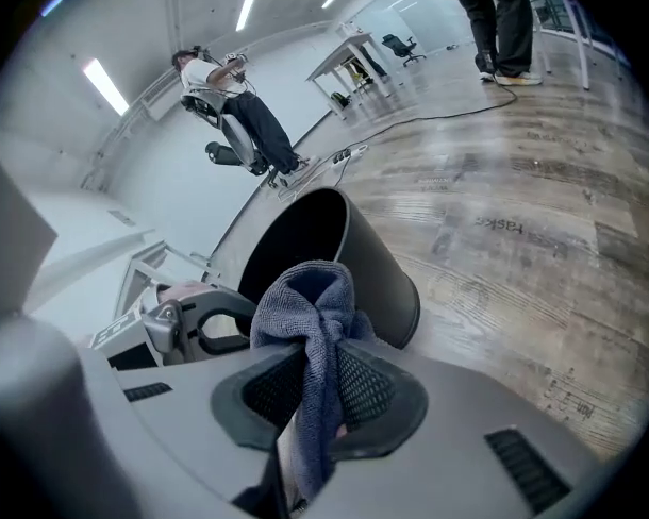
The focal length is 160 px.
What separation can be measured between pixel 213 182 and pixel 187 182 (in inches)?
20.49

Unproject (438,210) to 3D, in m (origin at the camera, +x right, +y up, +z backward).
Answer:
(0.287, 0.125, -0.348)

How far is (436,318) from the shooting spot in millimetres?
251

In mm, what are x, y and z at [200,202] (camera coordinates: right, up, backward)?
(-2479, 1151, -2662)

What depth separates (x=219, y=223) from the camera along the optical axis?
9.866 feet

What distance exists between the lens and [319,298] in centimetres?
10.6

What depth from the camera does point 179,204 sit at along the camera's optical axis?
8.035ft

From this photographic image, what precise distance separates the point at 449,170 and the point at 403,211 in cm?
19.6

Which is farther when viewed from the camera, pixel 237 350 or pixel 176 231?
pixel 176 231

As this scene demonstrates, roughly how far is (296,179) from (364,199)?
3.848 feet

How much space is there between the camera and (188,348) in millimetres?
131

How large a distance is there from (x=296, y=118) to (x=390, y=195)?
4112 mm

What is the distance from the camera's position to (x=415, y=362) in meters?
0.065

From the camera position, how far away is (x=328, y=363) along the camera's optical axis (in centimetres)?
9.3

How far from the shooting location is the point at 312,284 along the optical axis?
0.347 ft

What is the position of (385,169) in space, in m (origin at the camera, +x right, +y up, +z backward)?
(0.248, 0.365, -0.584)

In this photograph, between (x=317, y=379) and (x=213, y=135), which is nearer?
(x=317, y=379)

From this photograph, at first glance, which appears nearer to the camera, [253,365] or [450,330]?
[253,365]

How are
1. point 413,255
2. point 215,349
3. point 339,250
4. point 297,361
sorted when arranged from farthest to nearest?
point 413,255
point 215,349
point 339,250
point 297,361

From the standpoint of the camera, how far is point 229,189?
2883 mm

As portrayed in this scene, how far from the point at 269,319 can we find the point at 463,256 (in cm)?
35.7

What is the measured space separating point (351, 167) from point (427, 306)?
0.785 metres

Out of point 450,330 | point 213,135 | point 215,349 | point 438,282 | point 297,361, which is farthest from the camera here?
point 213,135
